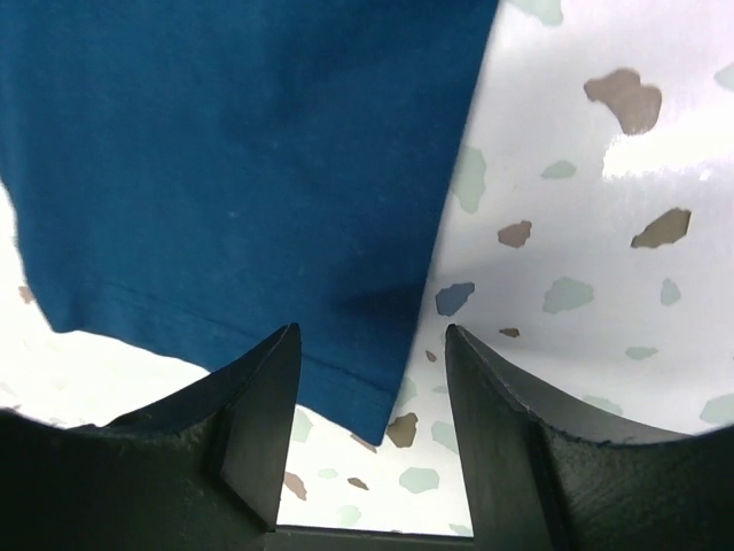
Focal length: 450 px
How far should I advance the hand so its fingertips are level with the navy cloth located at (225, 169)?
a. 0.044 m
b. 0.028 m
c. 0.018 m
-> a
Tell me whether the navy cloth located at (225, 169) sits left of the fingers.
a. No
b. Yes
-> b
